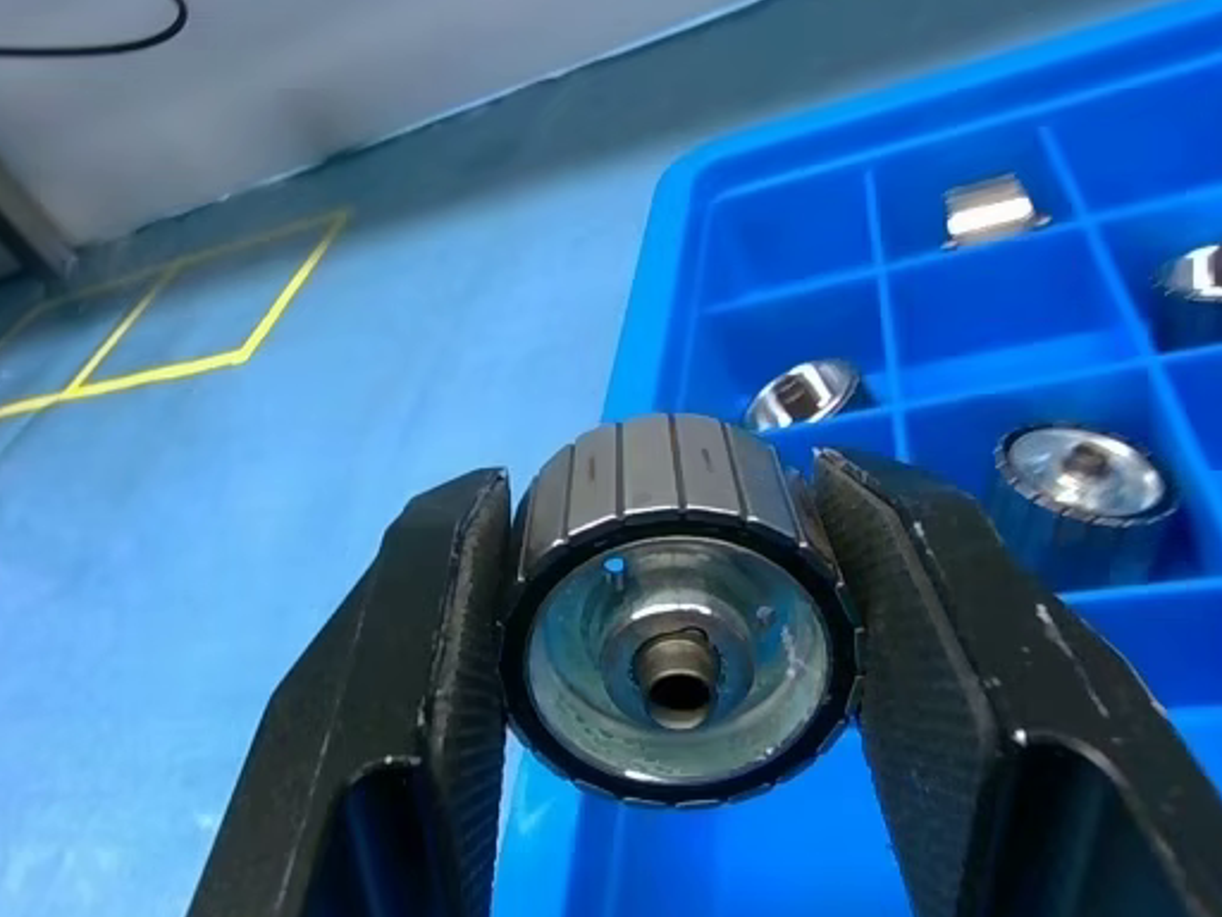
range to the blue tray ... 20.0 centimetres
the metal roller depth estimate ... 8.3 centimetres
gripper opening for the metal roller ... 3.0 centimetres
